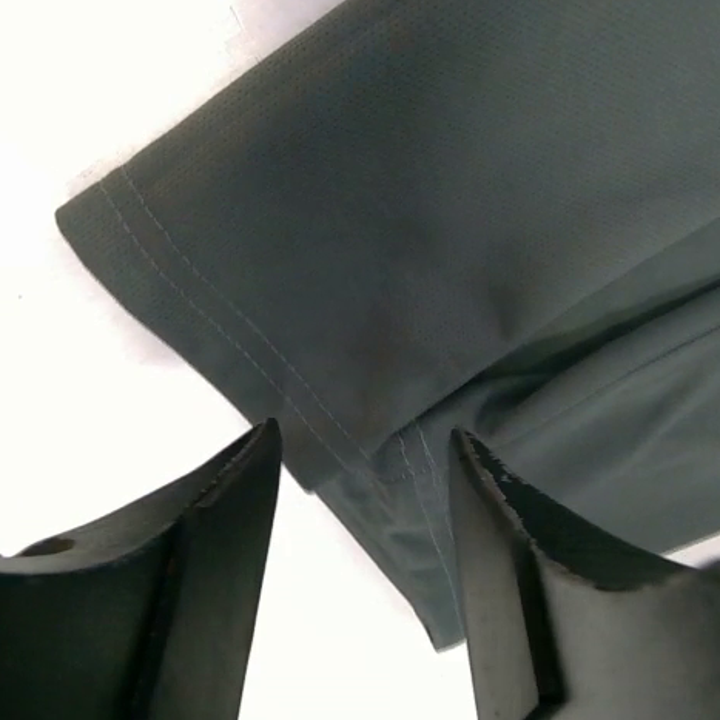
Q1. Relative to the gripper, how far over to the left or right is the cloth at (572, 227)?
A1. Right: 5.5 cm

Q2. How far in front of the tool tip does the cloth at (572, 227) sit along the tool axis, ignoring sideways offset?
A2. Roughly 5.2 cm

